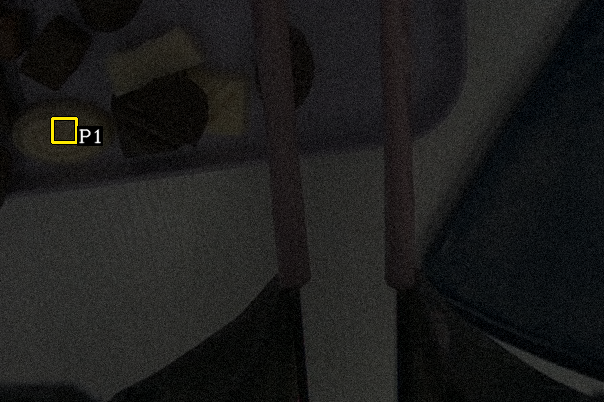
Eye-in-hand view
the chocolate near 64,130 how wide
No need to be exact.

I'd put it at 26 millimetres.

